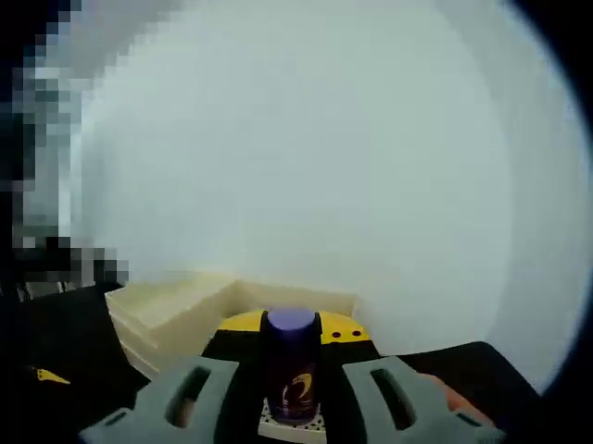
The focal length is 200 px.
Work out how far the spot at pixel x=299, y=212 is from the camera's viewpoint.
32.3 cm
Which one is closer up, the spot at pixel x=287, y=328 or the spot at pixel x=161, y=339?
the spot at pixel x=287, y=328
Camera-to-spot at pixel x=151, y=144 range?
39.8 cm
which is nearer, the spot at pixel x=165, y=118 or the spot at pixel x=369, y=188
the spot at pixel x=369, y=188
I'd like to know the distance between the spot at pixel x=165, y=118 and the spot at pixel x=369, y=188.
52.5 cm
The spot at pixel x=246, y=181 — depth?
34.0 cm
